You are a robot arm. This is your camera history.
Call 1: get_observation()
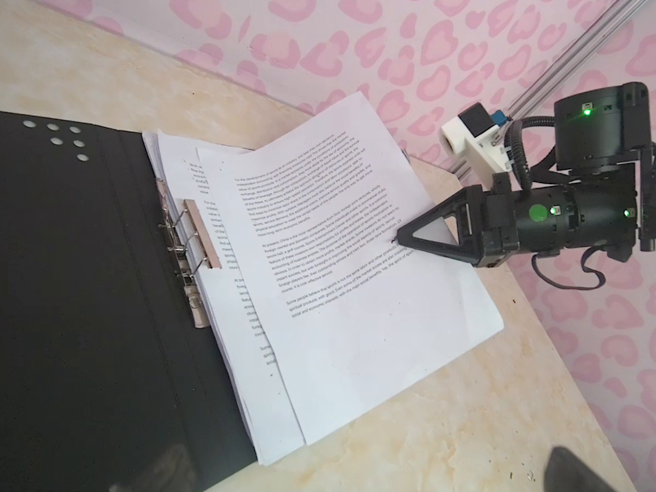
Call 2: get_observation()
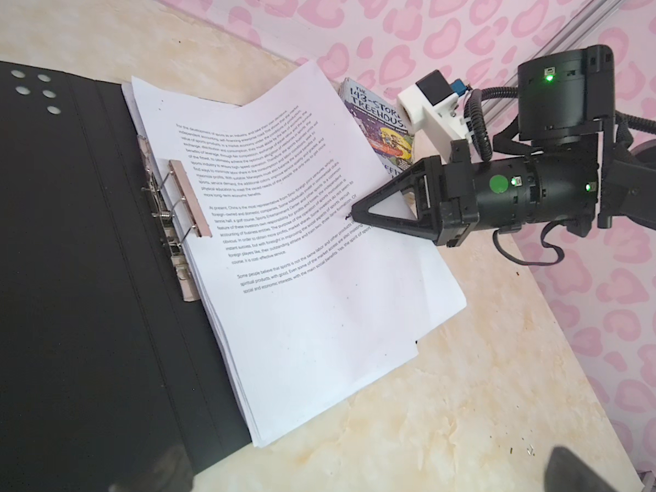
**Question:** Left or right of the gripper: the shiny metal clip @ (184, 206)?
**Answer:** Left.

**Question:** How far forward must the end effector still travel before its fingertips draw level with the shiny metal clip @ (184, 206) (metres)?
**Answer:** About 0.214 metres.

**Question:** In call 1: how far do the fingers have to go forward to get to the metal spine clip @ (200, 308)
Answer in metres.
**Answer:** About 0.194 metres.

